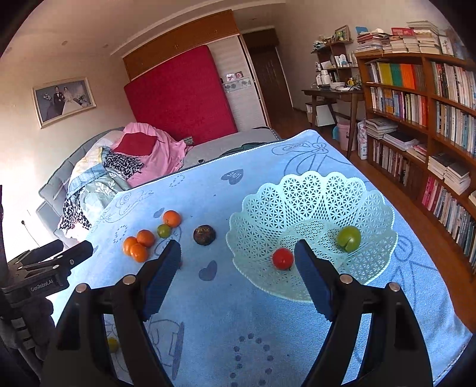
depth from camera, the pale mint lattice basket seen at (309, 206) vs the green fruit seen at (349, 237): farther
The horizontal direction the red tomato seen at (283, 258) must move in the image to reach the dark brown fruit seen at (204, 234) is left.
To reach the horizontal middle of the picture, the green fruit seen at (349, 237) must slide left.
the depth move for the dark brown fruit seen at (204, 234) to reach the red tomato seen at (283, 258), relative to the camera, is closer
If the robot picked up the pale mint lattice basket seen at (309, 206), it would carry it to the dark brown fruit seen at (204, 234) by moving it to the left in the frame.
